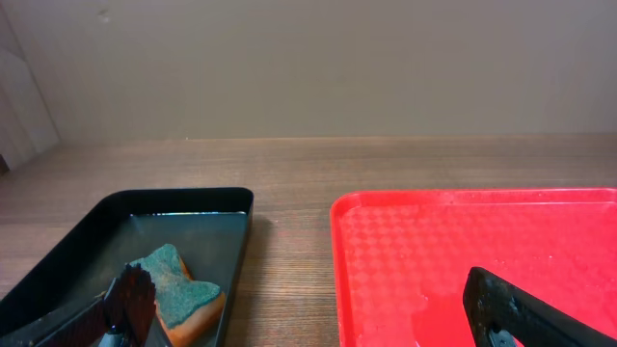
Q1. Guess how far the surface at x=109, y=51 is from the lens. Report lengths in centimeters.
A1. 55

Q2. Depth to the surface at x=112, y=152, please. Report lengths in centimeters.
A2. 59

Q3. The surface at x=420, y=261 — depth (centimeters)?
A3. 32

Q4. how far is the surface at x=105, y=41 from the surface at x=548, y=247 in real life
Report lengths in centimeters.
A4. 72

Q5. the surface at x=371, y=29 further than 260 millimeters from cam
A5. Yes

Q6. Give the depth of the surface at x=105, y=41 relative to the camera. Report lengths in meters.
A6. 0.54

